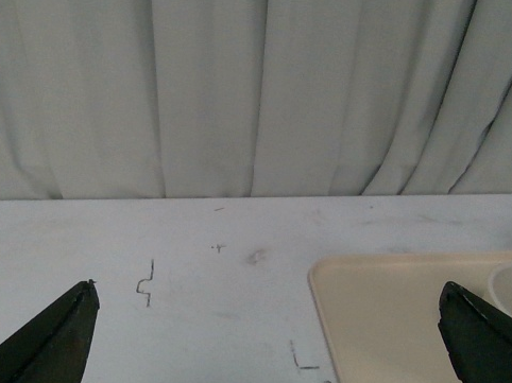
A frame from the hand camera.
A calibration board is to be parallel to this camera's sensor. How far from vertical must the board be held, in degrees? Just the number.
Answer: 30
